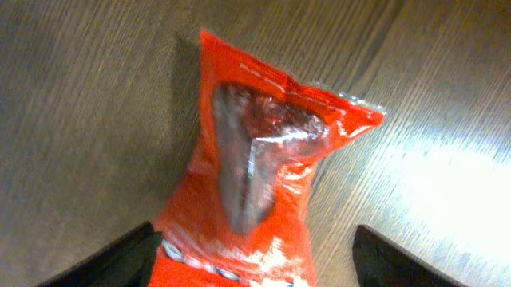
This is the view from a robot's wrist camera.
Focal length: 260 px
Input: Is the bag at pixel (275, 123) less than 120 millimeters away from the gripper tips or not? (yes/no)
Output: yes
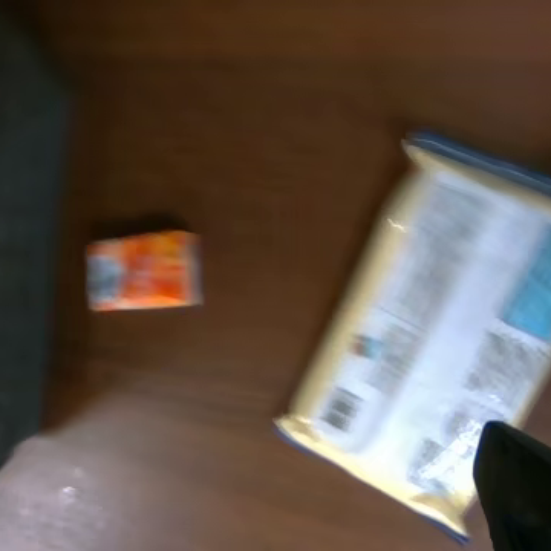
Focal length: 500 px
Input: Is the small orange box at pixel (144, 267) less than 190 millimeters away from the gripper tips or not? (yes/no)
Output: no
